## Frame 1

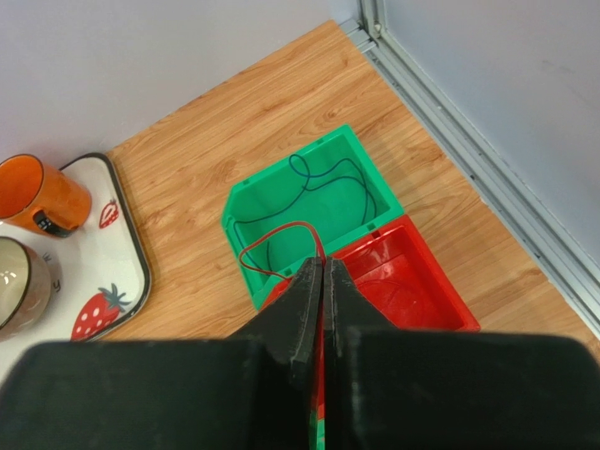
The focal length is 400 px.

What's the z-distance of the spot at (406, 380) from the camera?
1.2 inches
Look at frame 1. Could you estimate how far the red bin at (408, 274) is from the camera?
16.6 inches
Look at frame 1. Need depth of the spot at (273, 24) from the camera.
21.9 inches
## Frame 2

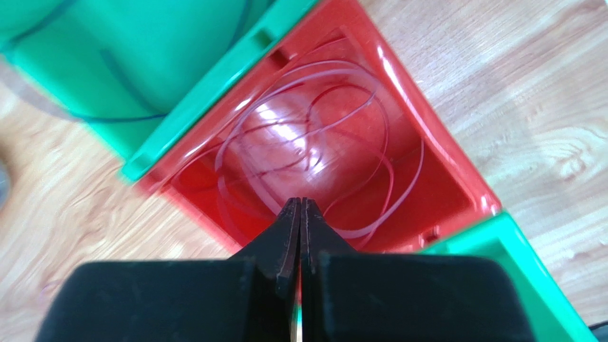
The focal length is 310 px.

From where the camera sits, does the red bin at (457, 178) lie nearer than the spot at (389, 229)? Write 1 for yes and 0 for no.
1
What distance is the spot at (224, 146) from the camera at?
9.0 inches
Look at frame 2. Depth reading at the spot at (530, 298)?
6.5 inches
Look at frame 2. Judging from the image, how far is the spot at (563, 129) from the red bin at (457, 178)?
4.7 inches
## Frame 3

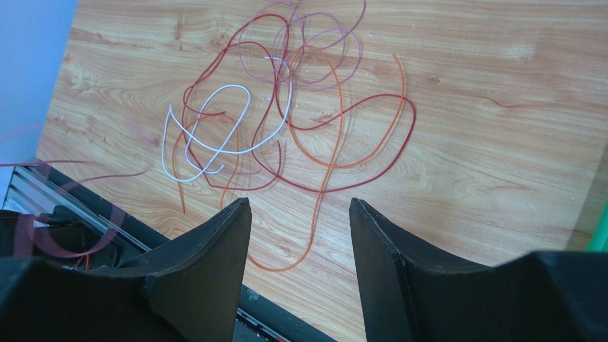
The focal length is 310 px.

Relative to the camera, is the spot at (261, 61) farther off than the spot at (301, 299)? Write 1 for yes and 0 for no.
1
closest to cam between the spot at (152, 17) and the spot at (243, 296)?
the spot at (243, 296)
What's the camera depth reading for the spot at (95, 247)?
18.5 inches
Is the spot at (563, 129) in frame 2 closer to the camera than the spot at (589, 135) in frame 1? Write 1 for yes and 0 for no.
1
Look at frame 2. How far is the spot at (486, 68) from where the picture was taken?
7.2 inches
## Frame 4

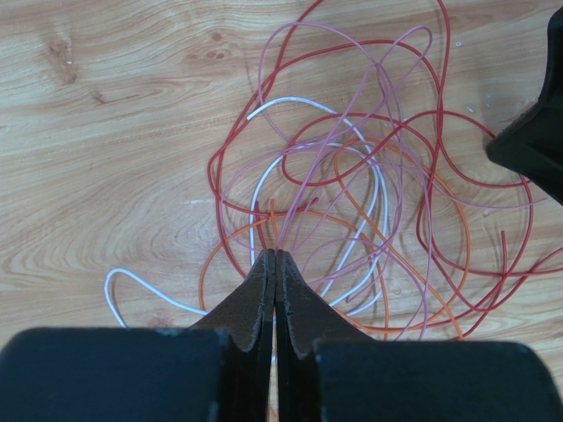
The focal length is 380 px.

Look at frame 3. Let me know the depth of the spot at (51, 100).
23.9 inches
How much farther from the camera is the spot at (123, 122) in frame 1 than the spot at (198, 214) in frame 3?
7.6 inches
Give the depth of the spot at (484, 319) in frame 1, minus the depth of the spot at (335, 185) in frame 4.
6.2 inches
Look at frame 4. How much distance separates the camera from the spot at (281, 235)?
9.1 inches
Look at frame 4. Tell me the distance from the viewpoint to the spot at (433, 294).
9.4 inches
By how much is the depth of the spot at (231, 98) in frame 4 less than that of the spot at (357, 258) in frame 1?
6.5 inches
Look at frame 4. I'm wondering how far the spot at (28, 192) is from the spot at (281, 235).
6.1 inches
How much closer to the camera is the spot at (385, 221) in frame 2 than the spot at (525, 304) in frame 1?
8.3 inches
